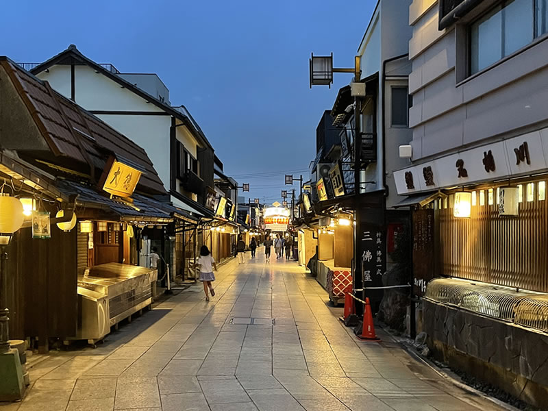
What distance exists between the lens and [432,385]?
9.09 metres

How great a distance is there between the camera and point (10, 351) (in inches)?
296

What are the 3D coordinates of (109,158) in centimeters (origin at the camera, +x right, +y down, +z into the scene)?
(-388, -111, 1242)

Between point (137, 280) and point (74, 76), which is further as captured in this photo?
point (74, 76)

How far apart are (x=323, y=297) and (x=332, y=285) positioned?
262 centimetres

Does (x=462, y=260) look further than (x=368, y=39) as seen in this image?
No

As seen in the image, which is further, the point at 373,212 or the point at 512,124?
the point at 373,212

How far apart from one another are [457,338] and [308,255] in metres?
29.0

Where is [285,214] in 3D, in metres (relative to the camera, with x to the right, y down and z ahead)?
(1.44, 1.18, 67.06)

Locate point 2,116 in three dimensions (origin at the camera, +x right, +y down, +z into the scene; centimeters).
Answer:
(-543, -177, 1050)

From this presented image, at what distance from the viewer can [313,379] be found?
8.95 metres

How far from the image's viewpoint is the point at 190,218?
69.6 ft

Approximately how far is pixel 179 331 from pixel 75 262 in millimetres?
3695

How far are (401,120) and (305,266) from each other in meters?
23.9

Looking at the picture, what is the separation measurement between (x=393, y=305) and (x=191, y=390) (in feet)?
26.2

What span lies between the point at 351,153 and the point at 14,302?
11982 mm

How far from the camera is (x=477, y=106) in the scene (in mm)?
10508

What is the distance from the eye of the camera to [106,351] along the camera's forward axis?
10906mm

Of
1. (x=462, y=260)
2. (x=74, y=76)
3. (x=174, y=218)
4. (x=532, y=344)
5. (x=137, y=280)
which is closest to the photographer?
(x=532, y=344)

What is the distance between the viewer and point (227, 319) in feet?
50.4

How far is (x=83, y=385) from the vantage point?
820 cm

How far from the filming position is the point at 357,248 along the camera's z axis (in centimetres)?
1639

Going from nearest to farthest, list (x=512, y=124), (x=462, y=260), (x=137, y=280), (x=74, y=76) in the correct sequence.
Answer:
(x=512, y=124), (x=462, y=260), (x=137, y=280), (x=74, y=76)
